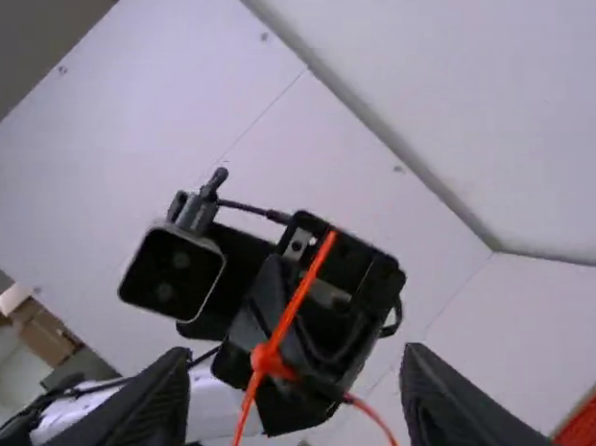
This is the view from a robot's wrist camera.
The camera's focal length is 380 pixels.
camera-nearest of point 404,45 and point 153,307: point 153,307
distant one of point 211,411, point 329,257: point 211,411
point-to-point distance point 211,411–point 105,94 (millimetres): 747
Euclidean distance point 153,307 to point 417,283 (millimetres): 764
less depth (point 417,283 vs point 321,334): point 321,334
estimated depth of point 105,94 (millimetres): 796
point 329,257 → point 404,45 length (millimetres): 520
